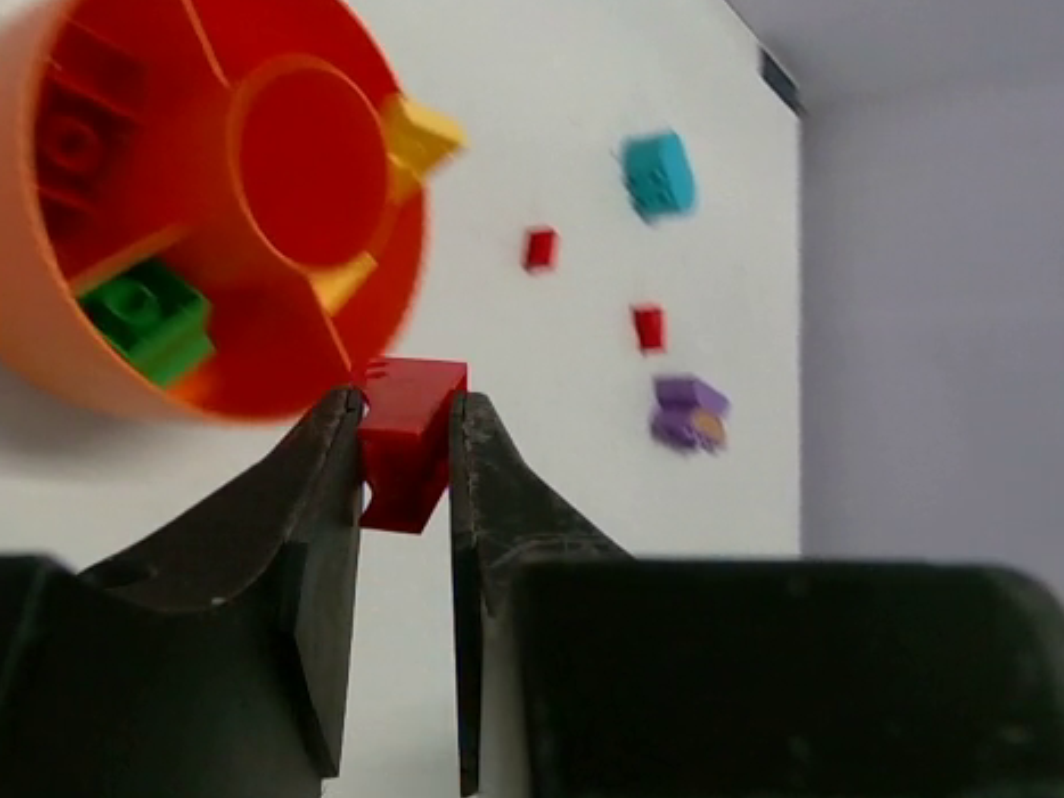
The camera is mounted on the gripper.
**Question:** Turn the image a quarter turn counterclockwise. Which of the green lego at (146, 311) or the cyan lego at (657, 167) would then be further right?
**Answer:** the green lego

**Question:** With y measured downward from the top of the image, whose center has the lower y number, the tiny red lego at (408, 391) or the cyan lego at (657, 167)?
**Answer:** the cyan lego

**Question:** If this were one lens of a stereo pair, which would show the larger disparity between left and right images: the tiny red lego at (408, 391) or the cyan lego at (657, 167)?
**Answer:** the tiny red lego

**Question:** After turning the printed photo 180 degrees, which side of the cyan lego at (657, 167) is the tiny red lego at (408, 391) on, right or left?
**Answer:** right

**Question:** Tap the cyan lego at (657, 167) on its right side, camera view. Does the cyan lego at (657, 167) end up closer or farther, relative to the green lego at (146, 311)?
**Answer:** closer

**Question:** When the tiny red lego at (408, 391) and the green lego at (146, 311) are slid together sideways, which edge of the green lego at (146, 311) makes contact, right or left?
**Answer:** right

